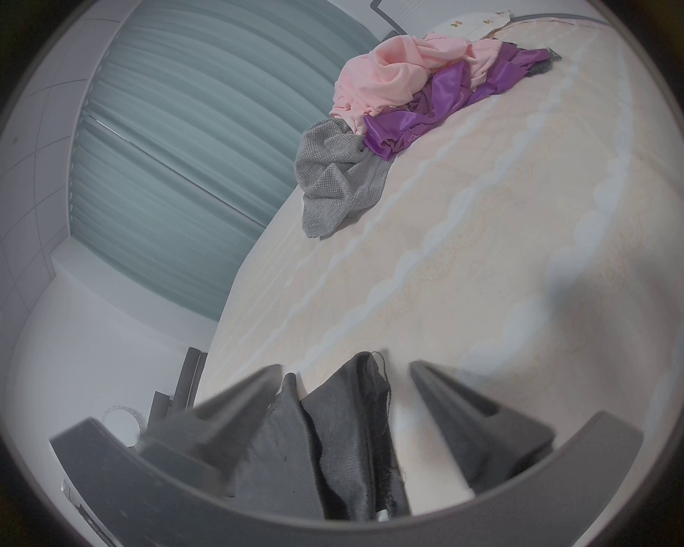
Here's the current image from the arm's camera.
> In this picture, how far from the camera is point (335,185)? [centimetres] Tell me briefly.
It's 21 cm away.
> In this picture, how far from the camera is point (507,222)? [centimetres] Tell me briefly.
It's 8 cm away.
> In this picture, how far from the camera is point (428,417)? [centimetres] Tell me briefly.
It's 7 cm away.
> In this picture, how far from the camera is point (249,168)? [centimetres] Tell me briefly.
It's 119 cm away.
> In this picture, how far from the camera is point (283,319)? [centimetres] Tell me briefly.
It's 24 cm away.
